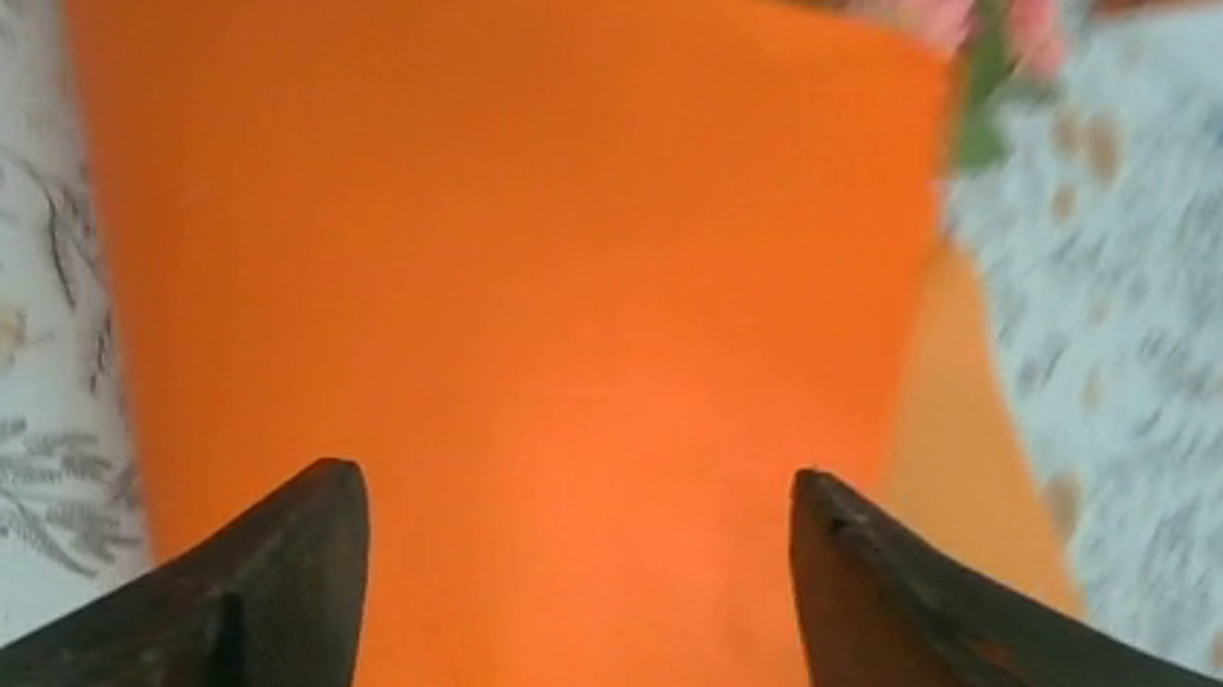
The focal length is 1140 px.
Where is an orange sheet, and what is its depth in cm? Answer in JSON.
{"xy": [540, 227], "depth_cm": 26.8}
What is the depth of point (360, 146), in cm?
26.0
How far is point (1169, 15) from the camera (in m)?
0.64
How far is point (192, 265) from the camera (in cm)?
26.4
